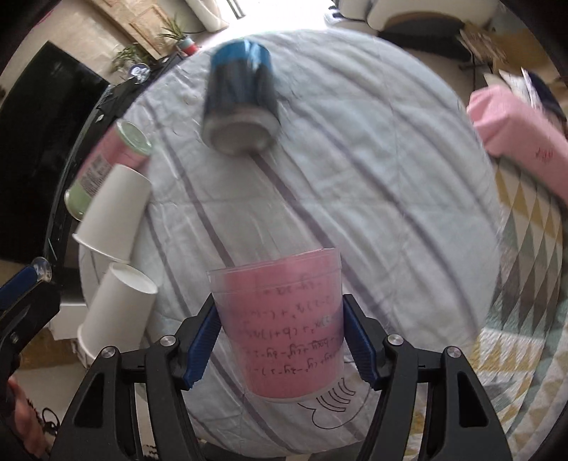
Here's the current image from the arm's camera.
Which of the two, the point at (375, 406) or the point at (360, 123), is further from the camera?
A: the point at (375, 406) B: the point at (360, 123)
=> B
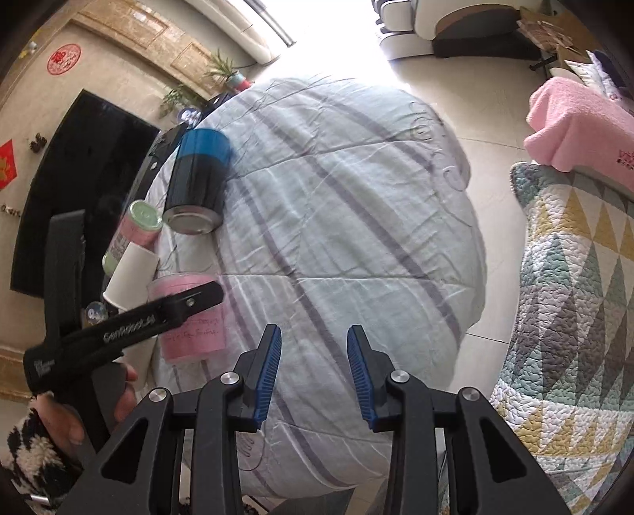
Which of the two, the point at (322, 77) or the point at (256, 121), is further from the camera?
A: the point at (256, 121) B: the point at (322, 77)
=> A
